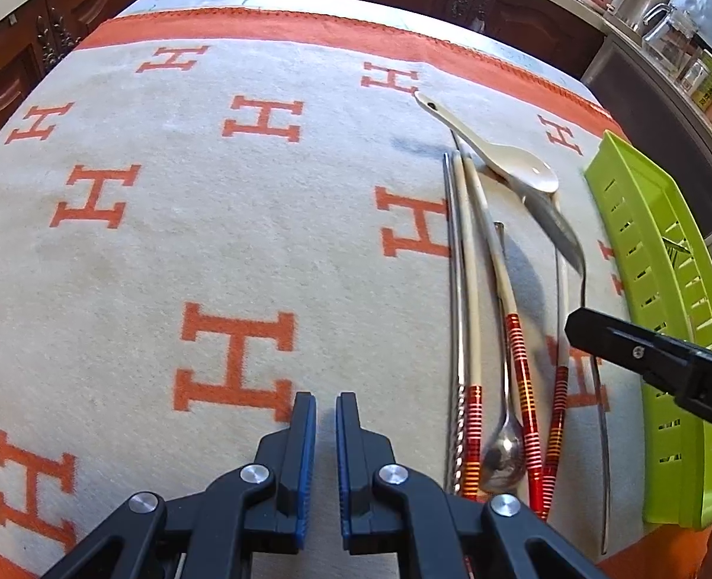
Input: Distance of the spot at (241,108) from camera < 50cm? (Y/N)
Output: Y
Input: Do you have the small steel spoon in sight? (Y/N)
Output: Y
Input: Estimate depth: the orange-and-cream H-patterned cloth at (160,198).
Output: 15.8cm
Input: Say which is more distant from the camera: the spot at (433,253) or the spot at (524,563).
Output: the spot at (433,253)
